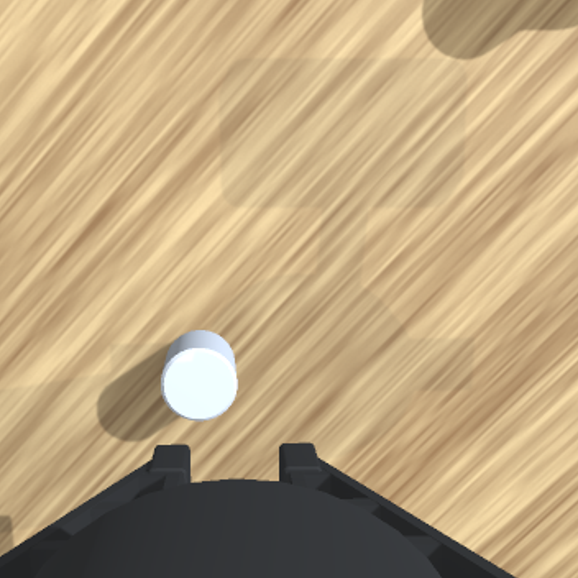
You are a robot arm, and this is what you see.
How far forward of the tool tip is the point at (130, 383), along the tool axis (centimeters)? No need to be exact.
Around 10 cm.

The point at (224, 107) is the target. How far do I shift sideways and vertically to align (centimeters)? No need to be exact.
0 cm to the left, 9 cm up.

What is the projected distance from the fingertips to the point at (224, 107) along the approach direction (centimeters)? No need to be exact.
Around 10 cm.

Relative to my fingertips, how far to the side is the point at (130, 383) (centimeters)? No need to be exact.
4 cm to the left.

